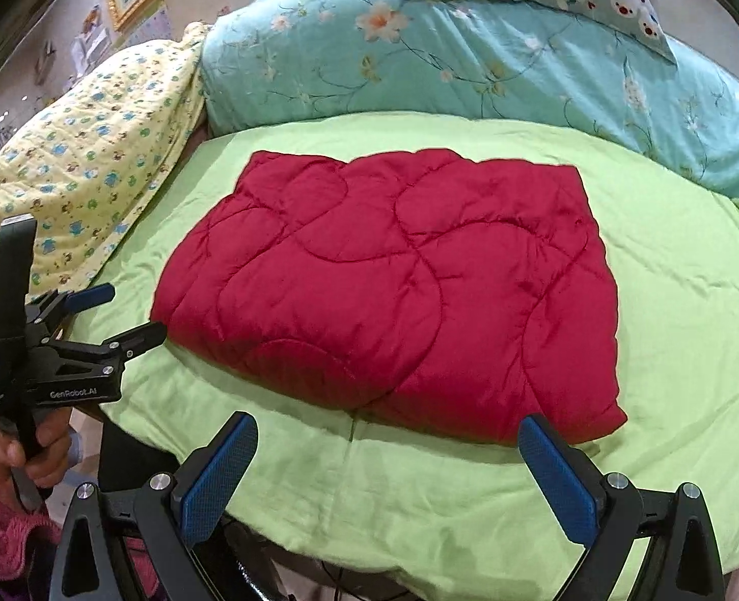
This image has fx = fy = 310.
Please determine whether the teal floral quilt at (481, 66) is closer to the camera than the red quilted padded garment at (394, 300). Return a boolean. false
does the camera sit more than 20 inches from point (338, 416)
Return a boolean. false
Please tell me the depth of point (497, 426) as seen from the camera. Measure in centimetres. 18.6
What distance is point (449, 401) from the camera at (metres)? 0.197
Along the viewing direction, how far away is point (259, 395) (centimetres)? 31.2
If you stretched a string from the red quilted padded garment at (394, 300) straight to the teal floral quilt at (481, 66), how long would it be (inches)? 22.2
